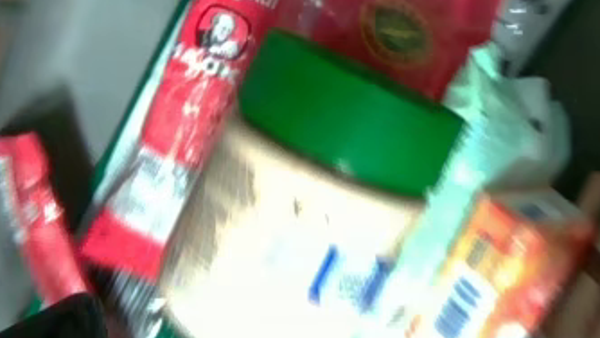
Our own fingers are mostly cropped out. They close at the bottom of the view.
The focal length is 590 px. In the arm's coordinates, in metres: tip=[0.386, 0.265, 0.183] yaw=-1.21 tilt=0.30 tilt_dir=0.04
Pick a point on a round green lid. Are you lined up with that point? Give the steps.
Round green lid: pixel (358, 123)
Where the gripper would land: (352, 202)
Error right in the picture ≈ 0.002 m
Error up in the picture ≈ 0.022 m
Picture right, in the arm's axes = (cos(yaw), sin(yaw)) = (cos(-1.21), sin(-1.21)) = (0.353, -0.936)
Picture up, in the arm's axes = (-sin(yaw), cos(yaw)) = (0.936, 0.353)
Move = error right · picture right + error up · picture up = 0.002 · (0.353, -0.936) + 0.022 · (0.936, 0.353) = (0.021, 0.006) m
Goal = tip + move = (0.386, 0.265) + (0.021, 0.006) = (0.407, 0.271) m
Distance to move = √(0.021² + 0.006²) = 0.022 m
Lined up (within 0.02 m)? 0.022 ≥ 0.02, so no
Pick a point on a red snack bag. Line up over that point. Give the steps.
Red snack bag: pixel (18, 162)
Where the gripper would land: (352, 202)
Error right in the picture ≈ -0.125 m
Error up in the picture ≈ -0.006 m, after correcting for the viewing angle (in raw pixels, the point is above the landing spot)
Picture right, in the arm's axes = (cos(yaw), sin(yaw)) = (cos(-1.21), sin(-1.21)) = (0.353, -0.936)
Picture up, in the arm's axes = (-sin(yaw), cos(yaw)) = (0.936, 0.353)
Move = error right · picture right + error up · picture up = -0.125 · (0.353, -0.936) + (-0.006) · (0.936, 0.353) = (-0.050, 0.115) m
Goal = tip + move = (0.386, 0.265) + (-0.050, 0.115) = (0.336, 0.380) m
Distance to move = √((-0.050)² + 0.115²) = 0.125 m
Lined up already (within 0.02 m)? 0.125 ≥ 0.02, so no
